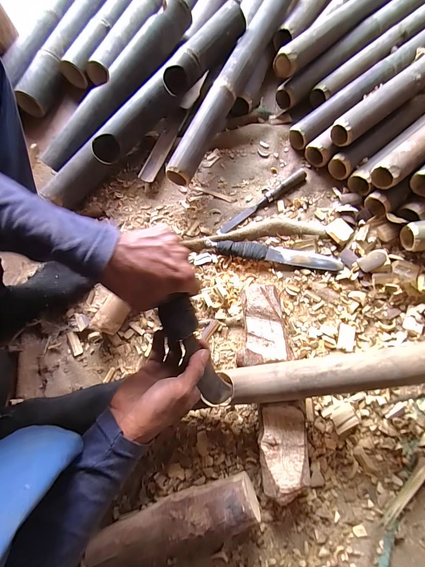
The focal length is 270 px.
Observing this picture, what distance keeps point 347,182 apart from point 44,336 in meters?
0.714

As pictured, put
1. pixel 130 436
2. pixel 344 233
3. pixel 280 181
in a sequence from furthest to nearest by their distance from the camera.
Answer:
1. pixel 280 181
2. pixel 344 233
3. pixel 130 436

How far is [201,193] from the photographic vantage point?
0.624m

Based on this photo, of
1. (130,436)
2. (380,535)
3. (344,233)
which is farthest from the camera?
(344,233)

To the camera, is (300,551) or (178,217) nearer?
(300,551)

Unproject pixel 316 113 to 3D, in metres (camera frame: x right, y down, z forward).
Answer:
(0.242, -0.393, 0.603)

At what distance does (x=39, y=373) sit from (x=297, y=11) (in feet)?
3.402

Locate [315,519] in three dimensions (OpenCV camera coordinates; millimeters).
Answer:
(164, 375, 418)

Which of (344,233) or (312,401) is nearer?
(312,401)

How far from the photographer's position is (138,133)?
64.2 centimetres

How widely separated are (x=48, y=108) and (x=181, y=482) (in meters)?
0.911

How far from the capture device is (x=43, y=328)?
0.547m

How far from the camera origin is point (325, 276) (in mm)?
530

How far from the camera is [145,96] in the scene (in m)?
0.592

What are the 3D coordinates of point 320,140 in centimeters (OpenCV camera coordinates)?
(24.3, -32.0, 58.4)

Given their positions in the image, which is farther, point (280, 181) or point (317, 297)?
point (280, 181)

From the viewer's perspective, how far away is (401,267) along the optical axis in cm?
51.0

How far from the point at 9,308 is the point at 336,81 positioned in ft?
2.829

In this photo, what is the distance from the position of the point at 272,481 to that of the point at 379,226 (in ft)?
1.653

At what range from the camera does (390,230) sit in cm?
52.6

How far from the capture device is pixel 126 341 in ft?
1.757

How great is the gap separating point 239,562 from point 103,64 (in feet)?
3.494

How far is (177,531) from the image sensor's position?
37.9 cm
